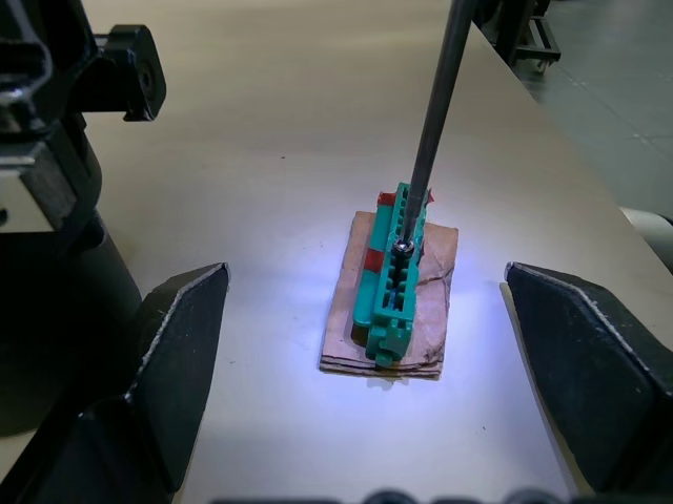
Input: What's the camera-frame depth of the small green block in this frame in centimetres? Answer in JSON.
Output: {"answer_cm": 9.6}
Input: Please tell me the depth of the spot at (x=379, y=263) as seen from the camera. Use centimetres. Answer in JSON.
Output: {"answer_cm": 10.0}
